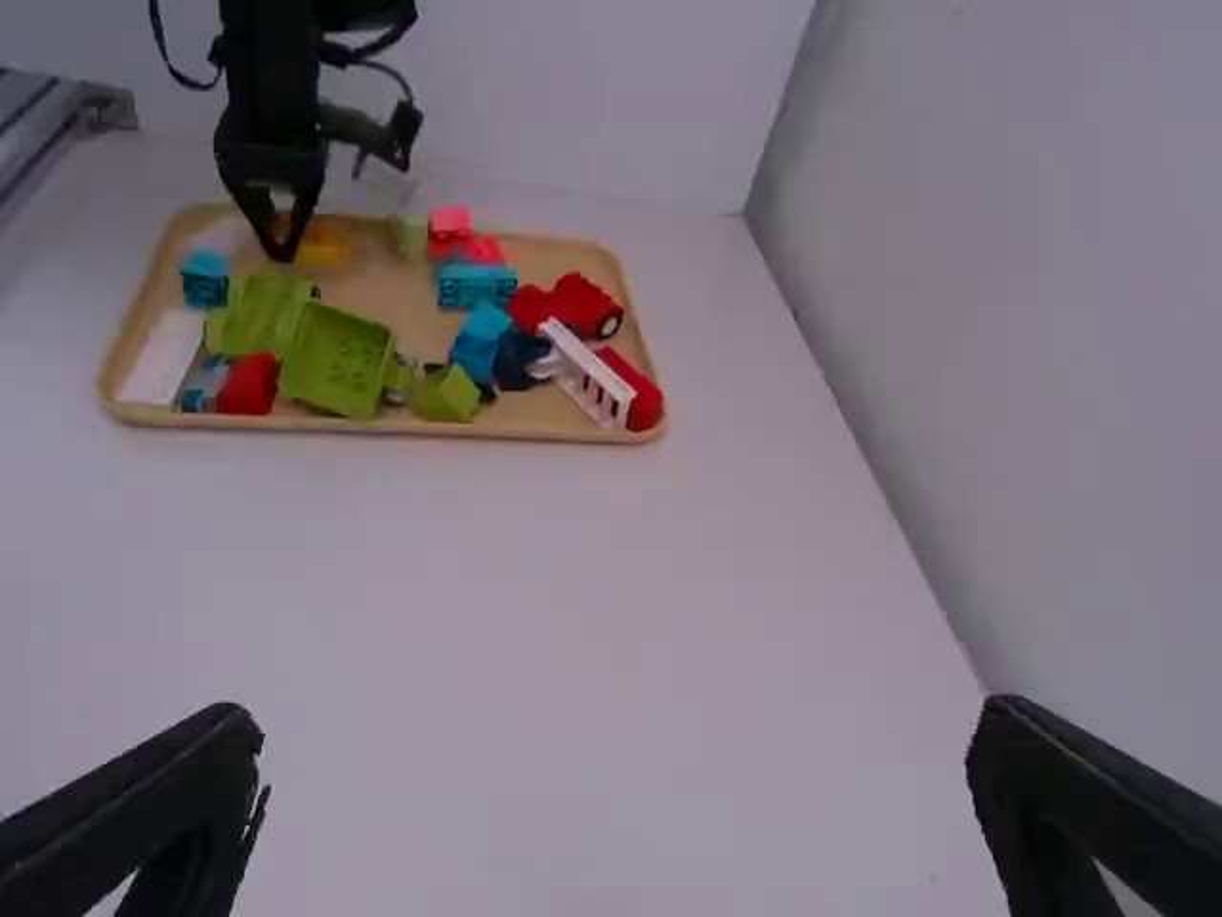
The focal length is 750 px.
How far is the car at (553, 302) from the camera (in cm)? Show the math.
Actual span ≈ 9.2 cm
Edges: (514, 297), (623, 312)
Span in pixels = sqrt((623 - 514)^2 + (312 - 297)^2) = 110 px
Depth = focal length * actual span / span in pixels = 750 * 9.2 / 110 = 62.7 cm
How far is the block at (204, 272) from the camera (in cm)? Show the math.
Actual span ≈ 4.1 cm
Edges: (204, 251), (204, 308)
Span in pixels = 308 - 251 = 57 px
Depth = focal length * actual span / span in pixels = 750 * 4.1 / 57 = 53.9 cm
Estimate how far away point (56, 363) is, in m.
0.484
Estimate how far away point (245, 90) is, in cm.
48.3
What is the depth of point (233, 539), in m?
0.423
